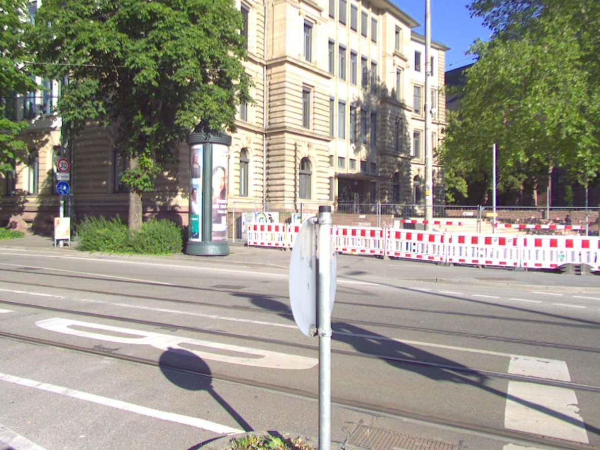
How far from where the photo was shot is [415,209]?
175ft

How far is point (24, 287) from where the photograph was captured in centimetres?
947

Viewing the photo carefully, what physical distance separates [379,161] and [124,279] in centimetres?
3586

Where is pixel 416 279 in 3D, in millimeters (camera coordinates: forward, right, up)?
(13203, 2868, -1315)

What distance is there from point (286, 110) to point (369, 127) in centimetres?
1265

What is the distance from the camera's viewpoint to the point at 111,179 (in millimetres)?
26994

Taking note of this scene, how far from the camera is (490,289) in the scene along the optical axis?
461 inches

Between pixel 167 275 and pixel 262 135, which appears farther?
pixel 262 135

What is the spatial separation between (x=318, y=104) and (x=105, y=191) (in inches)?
644

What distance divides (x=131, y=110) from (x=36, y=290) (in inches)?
421

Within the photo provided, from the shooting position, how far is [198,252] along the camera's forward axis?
17.8m

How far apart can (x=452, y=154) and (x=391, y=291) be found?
70.6ft

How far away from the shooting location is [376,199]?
4477 centimetres

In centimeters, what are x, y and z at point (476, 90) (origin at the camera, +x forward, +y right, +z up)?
(2713, 902, 679)

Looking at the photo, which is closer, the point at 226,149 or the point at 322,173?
the point at 226,149

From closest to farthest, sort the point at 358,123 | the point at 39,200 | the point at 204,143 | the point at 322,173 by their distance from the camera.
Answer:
1. the point at 204,143
2. the point at 39,200
3. the point at 322,173
4. the point at 358,123

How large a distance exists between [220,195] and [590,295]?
11.4m

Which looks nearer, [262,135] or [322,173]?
[262,135]

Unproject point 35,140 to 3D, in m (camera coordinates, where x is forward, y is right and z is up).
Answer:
(29.67, -16.55, 5.13)

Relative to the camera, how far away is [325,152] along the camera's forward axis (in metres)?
36.6

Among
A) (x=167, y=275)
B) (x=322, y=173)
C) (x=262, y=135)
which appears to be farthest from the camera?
(x=322, y=173)

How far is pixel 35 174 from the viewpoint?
3024 centimetres

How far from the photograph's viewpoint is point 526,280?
12.9 metres
